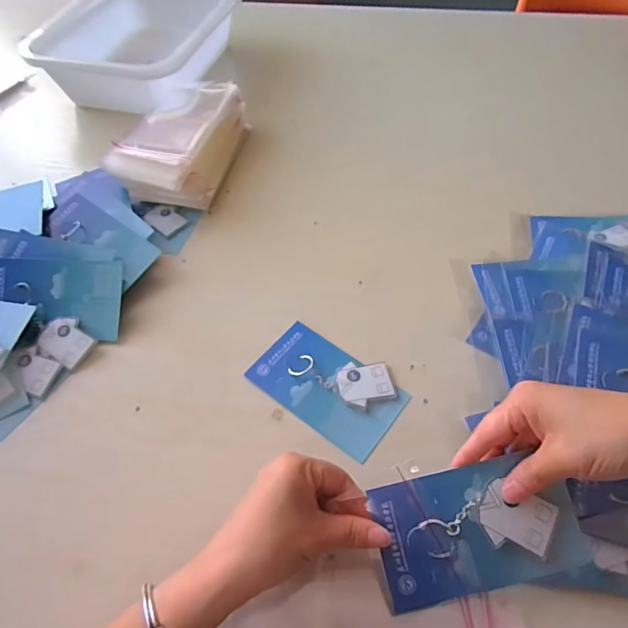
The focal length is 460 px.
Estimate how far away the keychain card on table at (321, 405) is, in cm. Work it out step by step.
Endpoints: (271, 345), (387, 431)
Actual size ≈ 13.4 cm
Size in the image = √((387 - 271)² + (431 - 345)²) = 144 px
Distance from the camera = focal length · actual size / size in the image = 460 · 13.4 / 144 = 42.8 cm
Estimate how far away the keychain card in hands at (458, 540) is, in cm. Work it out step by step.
Endpoints: (380, 553), (571, 504)
Actual size ≈ 13.4 cm
Size in the image = √((571 - 380)² + (553 - 504)²) = 197 px
Distance from the camera = focal length · actual size / size in the image = 460 · 13.4 / 197 = 31.3 cm
